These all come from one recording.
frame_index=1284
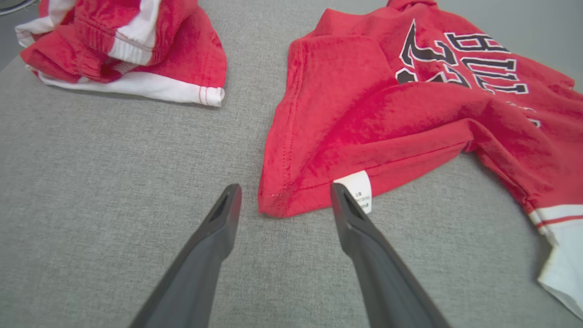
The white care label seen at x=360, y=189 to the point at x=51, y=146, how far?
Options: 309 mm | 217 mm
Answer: 217 mm
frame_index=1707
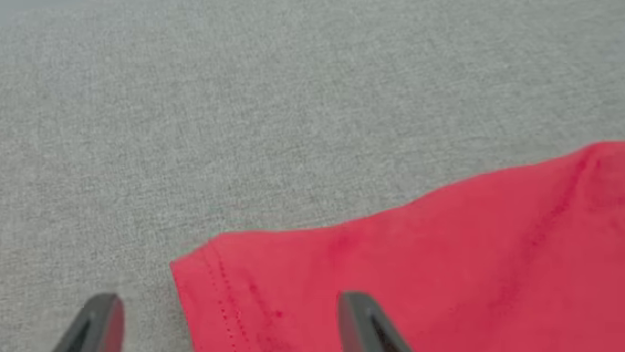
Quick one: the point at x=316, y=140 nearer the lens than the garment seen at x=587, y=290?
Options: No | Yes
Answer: No
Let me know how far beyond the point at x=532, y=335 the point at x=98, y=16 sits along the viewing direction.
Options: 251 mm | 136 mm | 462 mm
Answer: 136 mm
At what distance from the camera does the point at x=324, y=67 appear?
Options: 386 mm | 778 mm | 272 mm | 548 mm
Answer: 272 mm
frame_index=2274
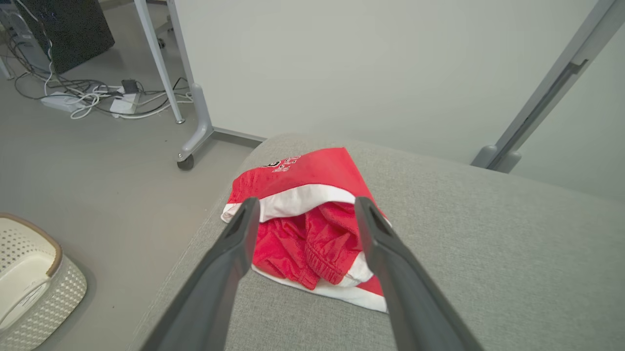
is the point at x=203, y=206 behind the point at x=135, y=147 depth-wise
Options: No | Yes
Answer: No
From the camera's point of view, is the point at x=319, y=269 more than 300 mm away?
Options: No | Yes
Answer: No
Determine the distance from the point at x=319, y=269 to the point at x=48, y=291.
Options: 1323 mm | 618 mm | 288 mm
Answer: 618 mm
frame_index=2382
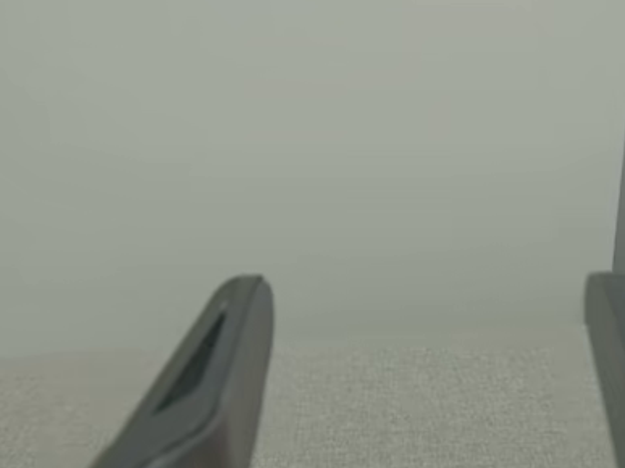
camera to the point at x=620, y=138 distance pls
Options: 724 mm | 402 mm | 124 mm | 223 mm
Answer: 724 mm
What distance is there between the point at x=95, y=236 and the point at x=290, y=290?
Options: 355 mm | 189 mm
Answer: 189 mm
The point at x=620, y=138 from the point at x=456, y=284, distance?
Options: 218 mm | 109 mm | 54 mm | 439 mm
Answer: 218 mm
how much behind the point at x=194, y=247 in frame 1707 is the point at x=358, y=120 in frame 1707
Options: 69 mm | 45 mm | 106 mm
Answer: 45 mm
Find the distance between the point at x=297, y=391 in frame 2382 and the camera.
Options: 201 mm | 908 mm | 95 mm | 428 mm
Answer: 428 mm
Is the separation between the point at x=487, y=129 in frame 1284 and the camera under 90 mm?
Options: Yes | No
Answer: No
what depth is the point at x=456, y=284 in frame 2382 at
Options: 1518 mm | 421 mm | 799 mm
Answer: 799 mm
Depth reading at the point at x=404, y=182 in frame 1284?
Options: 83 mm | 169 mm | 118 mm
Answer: 169 mm
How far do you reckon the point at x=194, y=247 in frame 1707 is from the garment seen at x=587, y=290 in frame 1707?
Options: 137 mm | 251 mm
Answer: 137 mm
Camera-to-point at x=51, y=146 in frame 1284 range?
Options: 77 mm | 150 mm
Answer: 150 mm
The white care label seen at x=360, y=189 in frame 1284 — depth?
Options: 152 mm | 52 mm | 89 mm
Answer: 152 mm
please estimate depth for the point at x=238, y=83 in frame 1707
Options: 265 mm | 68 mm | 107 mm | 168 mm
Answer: 265 mm
